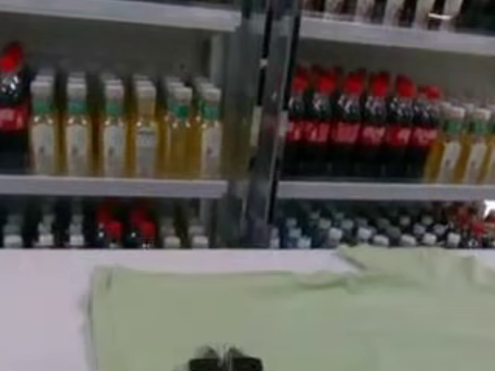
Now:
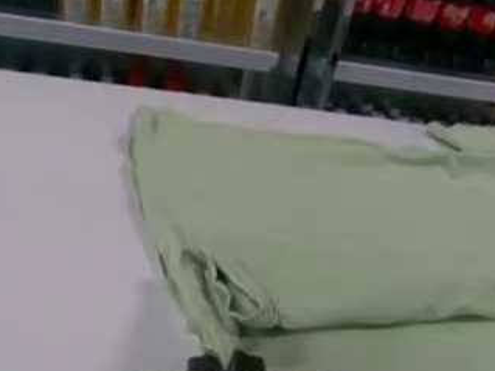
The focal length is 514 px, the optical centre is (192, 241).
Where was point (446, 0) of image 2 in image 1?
[363, 123]
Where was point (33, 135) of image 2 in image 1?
[15, 311]
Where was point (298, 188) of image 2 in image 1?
[234, 332]
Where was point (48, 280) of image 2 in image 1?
out of view
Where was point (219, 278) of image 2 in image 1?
out of view
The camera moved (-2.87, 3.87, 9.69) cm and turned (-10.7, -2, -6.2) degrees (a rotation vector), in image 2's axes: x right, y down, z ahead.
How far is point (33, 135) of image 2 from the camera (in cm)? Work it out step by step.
In image 1: (15, 311)
Lens distortion: small
With the camera's turn undone = (15, 311) rotated by (10.7, 2, 6.2) degrees = (34, 196)
Shift in y = 196 - 135 = 61 px
Pixels from centre = 196 - 241 = -45 px
Depth = (focal length * move down - pixels from centre * move ahead) / shift = (514 * 3.87 - (-45) * 9.69) / 61 = (1989.18 - (-436.05)) / 61 = 2425.23 / 61 = 39.8 cm
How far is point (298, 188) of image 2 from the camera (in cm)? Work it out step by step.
In image 1: (234, 332)
Lens distortion: small
With the camera's turn undone = (234, 332) rotated by (10.7, 2, 6.2) degrees = (247, 240)
Shift in y = 240 - 188 = 52 px
Pixels from centre = 240 - 241 = -1 px
Depth = (focal length * move down - pixels from centre * move ahead) / shift = (514 * 3.87 - (-1) * 9.69) / 52 = (1989.18 - (-9.69)) / 52 = 1998.87 / 52 = 38.4 cm
